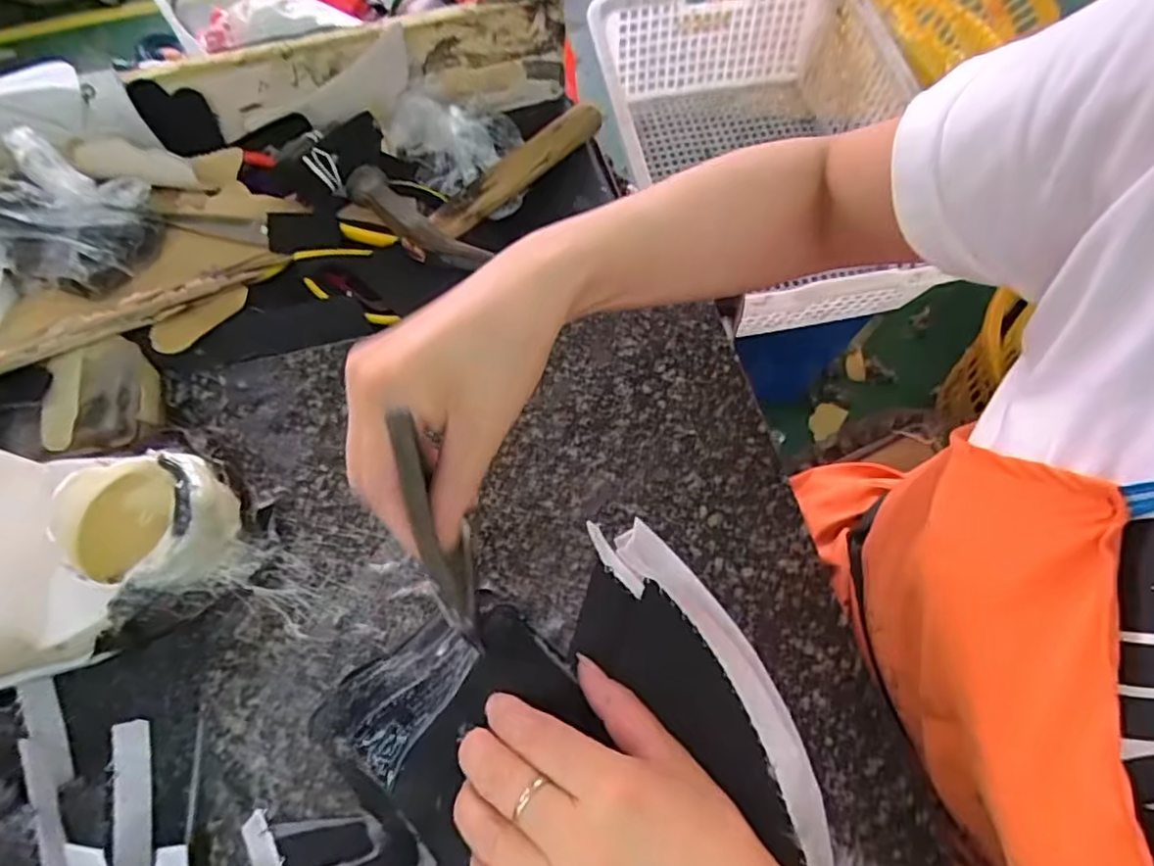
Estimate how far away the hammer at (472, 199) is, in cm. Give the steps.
Edges: (350, 198), (601, 124)
True size across the view ≈ 19.0 cm
Apparent size = sqrt((601 - 350)^2 + (198 - 124)^2) = 262 px
Focal length ≈ 640 px
Distance from the camera = focal length * true size / apparent size = 640 * 19.0 / 262 = 46.4 cm
